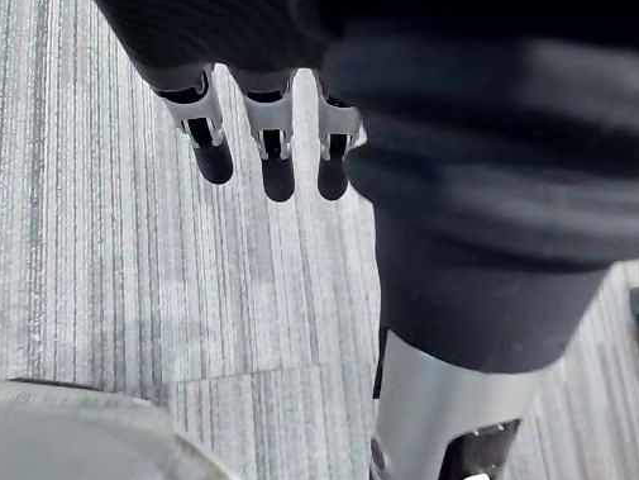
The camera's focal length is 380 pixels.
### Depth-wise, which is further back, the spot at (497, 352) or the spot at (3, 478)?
spot at (3, 478)

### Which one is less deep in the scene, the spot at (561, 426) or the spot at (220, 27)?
spot at (220, 27)

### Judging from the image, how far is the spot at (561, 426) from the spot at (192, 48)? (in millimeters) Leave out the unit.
749

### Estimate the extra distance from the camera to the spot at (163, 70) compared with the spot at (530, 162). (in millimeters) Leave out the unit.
44

